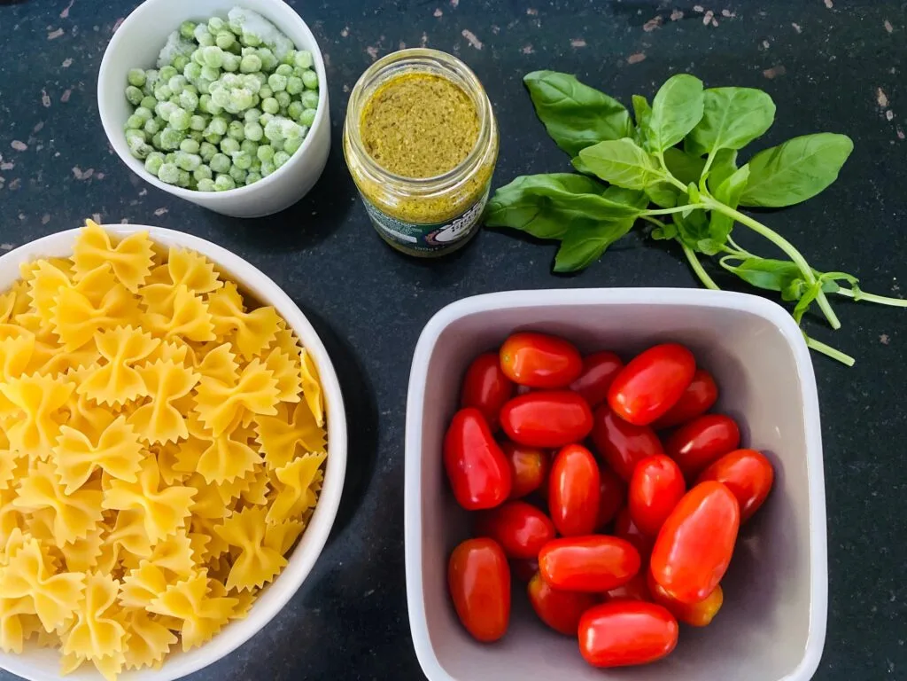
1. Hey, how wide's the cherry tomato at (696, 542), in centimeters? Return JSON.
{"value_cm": 2.7}
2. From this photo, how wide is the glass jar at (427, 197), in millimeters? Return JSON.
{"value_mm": 58}
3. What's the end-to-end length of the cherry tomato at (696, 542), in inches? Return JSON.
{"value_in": 1.8}
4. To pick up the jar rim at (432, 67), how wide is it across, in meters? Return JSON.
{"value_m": 0.057}
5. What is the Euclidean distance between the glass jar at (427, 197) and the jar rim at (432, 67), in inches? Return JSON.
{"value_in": 2.3}
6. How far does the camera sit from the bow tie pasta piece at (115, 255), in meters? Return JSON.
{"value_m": 0.485}
